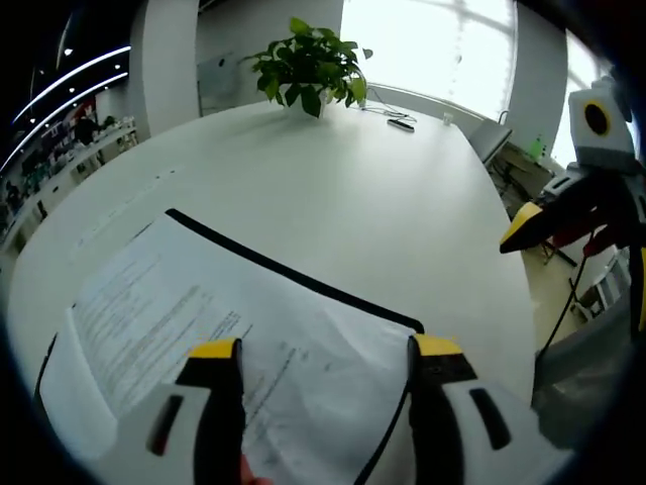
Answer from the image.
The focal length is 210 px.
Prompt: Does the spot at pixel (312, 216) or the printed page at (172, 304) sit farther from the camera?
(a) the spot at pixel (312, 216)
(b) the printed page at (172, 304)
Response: a

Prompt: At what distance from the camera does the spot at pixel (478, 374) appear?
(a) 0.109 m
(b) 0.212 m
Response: a

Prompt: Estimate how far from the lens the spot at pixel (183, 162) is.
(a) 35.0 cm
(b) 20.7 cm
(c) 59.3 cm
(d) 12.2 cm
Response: a

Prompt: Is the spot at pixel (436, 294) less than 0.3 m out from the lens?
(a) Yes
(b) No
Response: a

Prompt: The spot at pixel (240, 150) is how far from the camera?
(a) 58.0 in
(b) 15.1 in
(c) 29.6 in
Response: b

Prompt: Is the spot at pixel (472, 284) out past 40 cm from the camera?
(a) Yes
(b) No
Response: b

